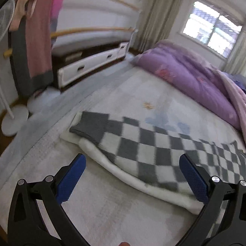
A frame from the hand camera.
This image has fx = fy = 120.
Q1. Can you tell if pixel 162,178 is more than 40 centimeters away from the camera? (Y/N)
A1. N.

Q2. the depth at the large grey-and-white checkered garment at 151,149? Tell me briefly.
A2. Looks like 26 centimeters.

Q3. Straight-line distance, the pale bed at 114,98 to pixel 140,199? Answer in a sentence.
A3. My estimate is 32 centimeters.

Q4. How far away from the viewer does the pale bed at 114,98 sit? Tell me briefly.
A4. Somewhere near 40 centimeters.

